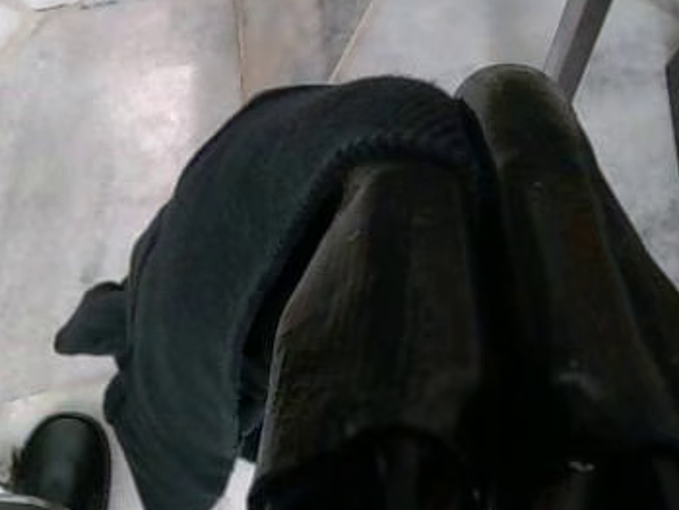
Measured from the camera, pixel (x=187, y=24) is sixty-eight centimetres away.
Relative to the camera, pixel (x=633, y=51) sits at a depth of seventy-five centimetres.
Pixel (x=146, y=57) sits sixty-seven centimetres from the camera.
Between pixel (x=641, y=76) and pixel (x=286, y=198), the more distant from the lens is pixel (x=641, y=76).
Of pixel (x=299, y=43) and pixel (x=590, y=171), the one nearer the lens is pixel (x=590, y=171).
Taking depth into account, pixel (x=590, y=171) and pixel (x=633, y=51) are seventy-five centimetres apart.
